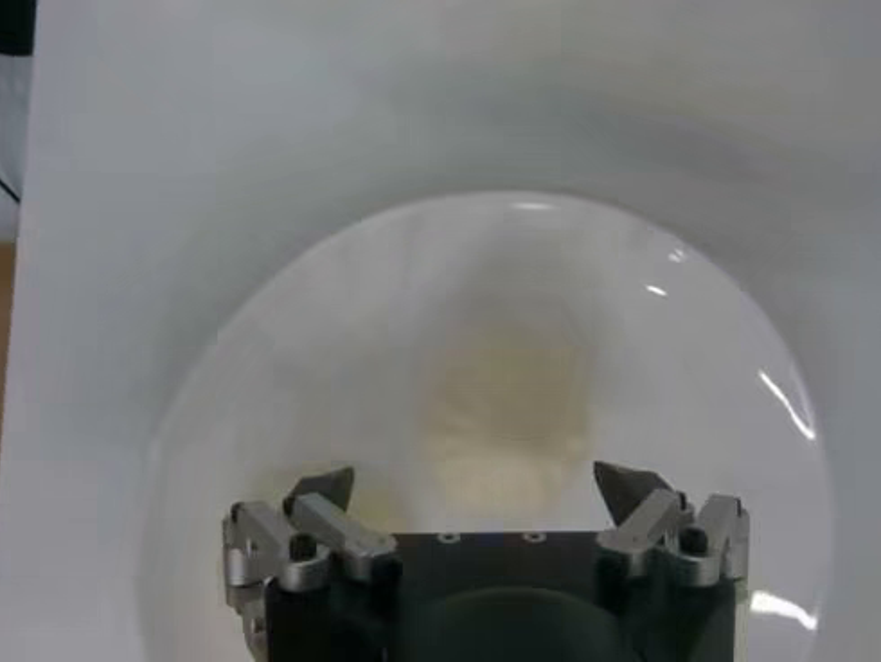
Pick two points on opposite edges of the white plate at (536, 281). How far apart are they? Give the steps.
Physical size: about 29.4 cm
Opposite edges: (162, 427), (815, 427)
Size in pixels = 815 - 162 = 653 px
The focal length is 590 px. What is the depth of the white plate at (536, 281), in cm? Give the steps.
Distance from the camera = focal length * physical size / size in pixels = 590 * 29.4 / 653 = 26.6 cm
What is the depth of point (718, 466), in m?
0.29
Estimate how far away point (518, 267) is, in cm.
25.8
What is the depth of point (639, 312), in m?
0.27
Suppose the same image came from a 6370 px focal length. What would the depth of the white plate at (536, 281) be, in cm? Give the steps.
Distance from the camera = focal length * physical size / size in pixels = 6370 * 29.4 / 653 = 286.8 cm
